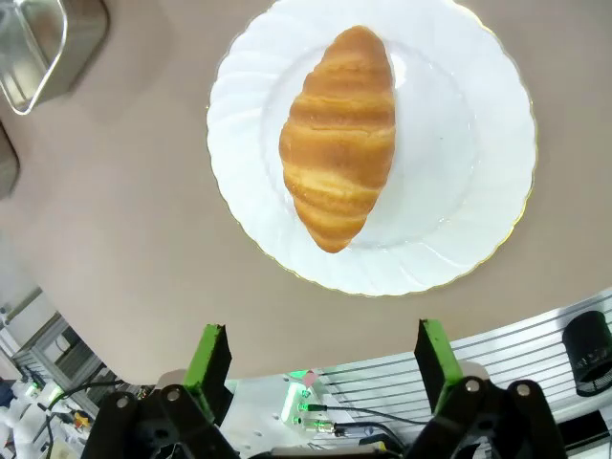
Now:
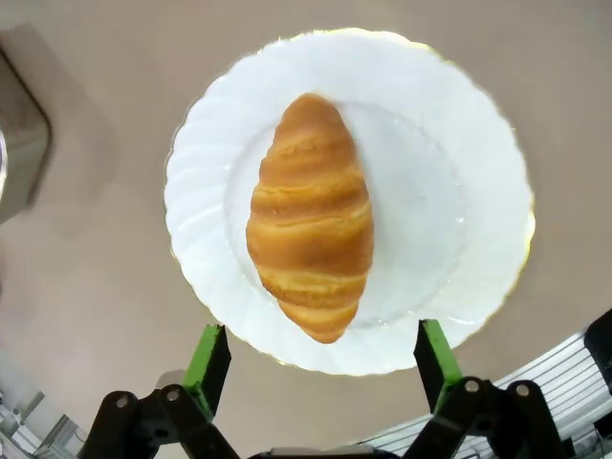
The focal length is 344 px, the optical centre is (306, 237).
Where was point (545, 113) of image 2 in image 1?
[562, 94]
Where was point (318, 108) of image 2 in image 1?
[368, 39]
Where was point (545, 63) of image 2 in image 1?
[570, 53]
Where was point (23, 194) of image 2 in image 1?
[67, 79]
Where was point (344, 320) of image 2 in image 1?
[350, 231]
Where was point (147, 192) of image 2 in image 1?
[193, 89]
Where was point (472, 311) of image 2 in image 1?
[465, 253]
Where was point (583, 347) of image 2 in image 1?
[561, 341]
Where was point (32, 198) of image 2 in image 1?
[74, 85]
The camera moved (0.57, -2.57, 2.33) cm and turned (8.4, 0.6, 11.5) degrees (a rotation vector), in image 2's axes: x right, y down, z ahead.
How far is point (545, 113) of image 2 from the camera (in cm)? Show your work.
In image 1: (562, 94)
Lens distortion: too large to triangulate
Depth ≈ 15.2 cm
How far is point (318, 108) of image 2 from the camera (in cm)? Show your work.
In image 1: (368, 39)
Lens distortion: too large to triangulate
Depth ≈ 15.4 cm
